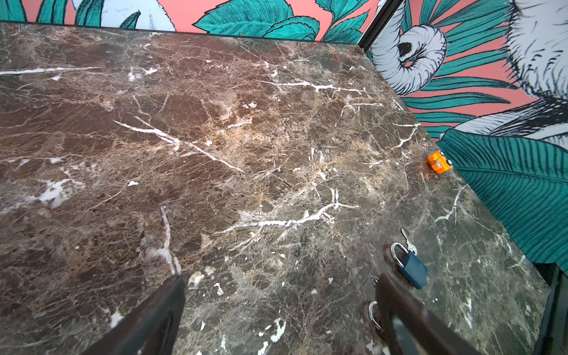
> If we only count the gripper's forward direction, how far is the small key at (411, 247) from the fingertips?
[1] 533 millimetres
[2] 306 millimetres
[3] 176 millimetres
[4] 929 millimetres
3
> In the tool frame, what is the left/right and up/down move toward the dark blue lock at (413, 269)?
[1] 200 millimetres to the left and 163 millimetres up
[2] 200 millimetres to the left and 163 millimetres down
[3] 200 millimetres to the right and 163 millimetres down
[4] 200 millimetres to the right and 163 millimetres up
3
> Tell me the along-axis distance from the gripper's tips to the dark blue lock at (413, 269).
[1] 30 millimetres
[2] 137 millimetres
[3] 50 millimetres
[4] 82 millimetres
2
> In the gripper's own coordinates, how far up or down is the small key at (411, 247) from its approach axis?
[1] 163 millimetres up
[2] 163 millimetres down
2
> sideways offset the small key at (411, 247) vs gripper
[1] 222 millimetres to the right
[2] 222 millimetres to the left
1
